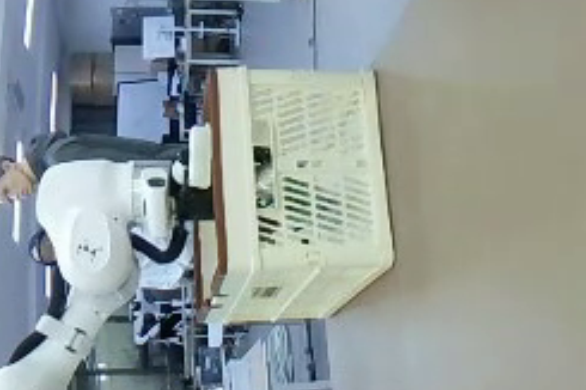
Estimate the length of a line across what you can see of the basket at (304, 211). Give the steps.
Physical span ~ 20.0 cm
Opposite edges: (217, 194), (385, 196)
Span in the image = sqrt((385 - 217)**2 + (196 - 194)**2) = 168 px
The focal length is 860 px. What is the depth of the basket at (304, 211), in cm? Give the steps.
Distance from the camera = focal length * physical span / span in the image = 860 * 20.0 / 168 = 102.4 cm
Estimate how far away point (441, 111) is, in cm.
86.8
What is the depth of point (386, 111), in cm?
105.2
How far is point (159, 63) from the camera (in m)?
5.187
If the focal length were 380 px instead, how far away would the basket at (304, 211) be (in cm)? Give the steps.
Distance from the camera = focal length * physical span / span in the image = 380 * 20.0 / 168 = 45.2 cm
